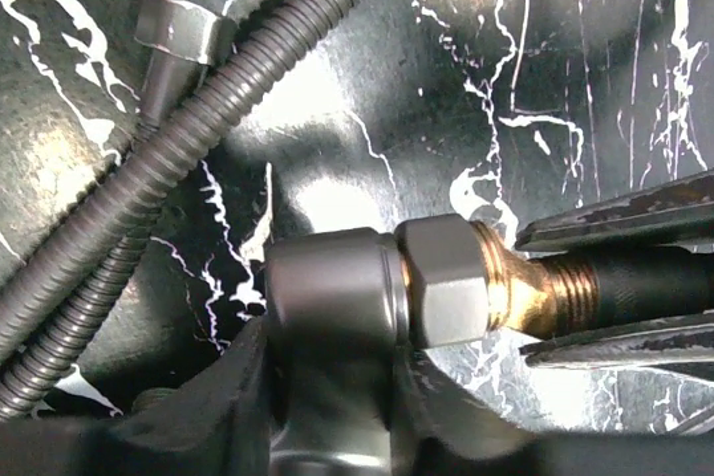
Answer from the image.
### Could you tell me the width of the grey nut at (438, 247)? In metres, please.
0.015 m

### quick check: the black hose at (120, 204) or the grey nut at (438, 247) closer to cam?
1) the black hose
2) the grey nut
2) the grey nut

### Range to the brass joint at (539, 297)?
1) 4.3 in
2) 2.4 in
1) 4.3 in

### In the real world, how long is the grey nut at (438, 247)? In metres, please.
0.026 m

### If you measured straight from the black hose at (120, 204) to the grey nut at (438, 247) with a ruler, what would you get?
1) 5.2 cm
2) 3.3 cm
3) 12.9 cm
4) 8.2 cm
4) 8.2 cm

